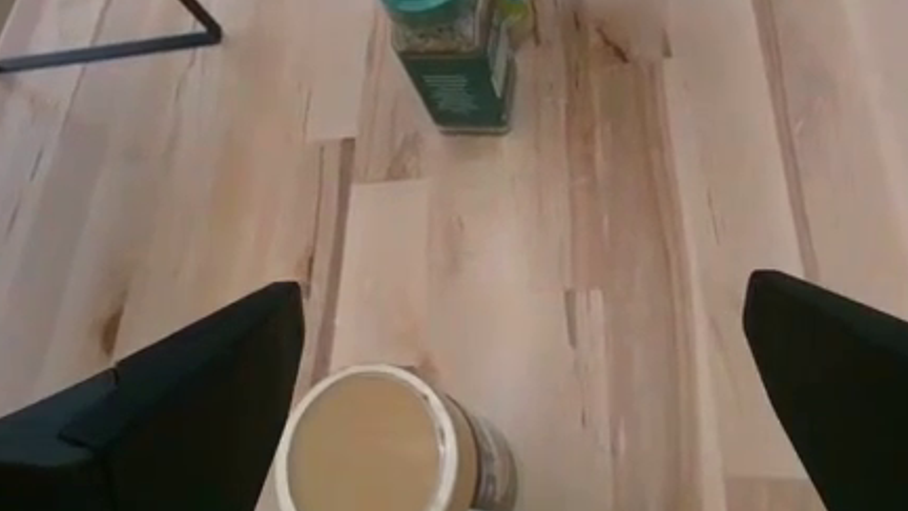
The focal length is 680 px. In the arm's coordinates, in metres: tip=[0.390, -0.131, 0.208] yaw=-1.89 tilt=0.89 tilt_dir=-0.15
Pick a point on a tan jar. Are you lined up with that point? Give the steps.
Tan jar: at (377, 469)
Going straight down, the gripper lands at: (589, 483)
Offset right in the picture ≈ -0.059 m
Offset up in the picture ≈ -0.008 m (measured in the arm's xy plane; from this camera angle, the point appears above the landing spot)
Picture right, in the arm's axes = (cos(yaw), sin(yaw)) = (cos(-1.89), sin(-1.89)) = (-0.314, -0.949)
Picture up, in the arm's axes = (-sin(yaw), cos(yaw)) = (0.949, -0.314)
Move = offset right * picture right + offset up * picture up = -0.059 * (-0.314, -0.949) + (-0.008) * (0.949, -0.314) = (0.011, 0.059) m
Target = tip + move = (0.390, -0.131) + (0.011, 0.059) = (0.401, -0.072) m
Length of the move = sqrt(0.011^2 + 0.059^2) = 0.060 m
Lined up (within 0.02 m)? 0.060 >= 0.02, so no
